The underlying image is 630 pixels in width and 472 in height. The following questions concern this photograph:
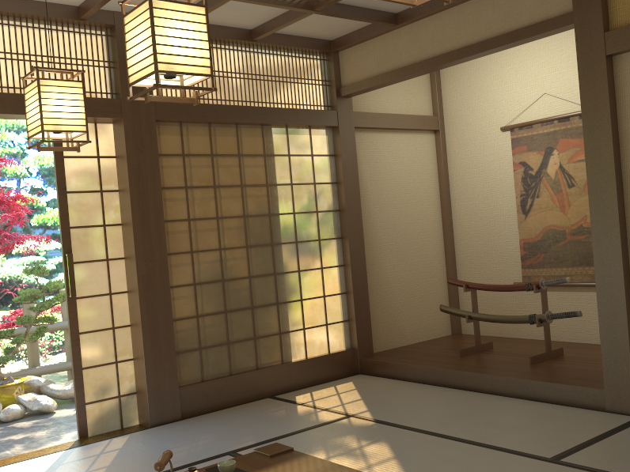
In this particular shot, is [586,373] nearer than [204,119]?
Yes

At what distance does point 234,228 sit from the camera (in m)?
5.65

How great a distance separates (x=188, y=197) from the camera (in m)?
5.40

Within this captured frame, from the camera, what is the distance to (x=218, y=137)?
5595 millimetres

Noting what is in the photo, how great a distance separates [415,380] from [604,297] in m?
1.86

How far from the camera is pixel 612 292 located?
4407 mm

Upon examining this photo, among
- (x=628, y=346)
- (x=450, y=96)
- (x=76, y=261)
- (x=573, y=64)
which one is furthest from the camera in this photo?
(x=450, y=96)

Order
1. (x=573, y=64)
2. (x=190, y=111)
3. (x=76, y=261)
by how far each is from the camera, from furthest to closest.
(x=573, y=64) → (x=190, y=111) → (x=76, y=261)

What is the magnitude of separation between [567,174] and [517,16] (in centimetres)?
178

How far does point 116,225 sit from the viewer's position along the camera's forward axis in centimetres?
513

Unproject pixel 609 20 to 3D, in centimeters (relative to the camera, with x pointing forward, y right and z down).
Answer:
(438, 182, -133)

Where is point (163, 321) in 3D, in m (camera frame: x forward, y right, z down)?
(5.11, -1.11, 0.62)

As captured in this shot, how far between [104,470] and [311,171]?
10.1ft

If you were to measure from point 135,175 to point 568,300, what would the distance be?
3.86 meters

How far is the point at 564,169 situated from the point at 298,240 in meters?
2.40

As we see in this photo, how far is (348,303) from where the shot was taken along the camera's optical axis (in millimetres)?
6342

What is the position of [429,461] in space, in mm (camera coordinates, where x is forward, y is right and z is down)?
(3808, 619, 1222)

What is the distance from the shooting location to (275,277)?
19.2 ft

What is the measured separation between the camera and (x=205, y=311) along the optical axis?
17.8ft

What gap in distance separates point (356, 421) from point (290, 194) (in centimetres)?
213

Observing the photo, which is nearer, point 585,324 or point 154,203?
point 154,203

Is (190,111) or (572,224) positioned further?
(572,224)

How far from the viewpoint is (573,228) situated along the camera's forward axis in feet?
20.1
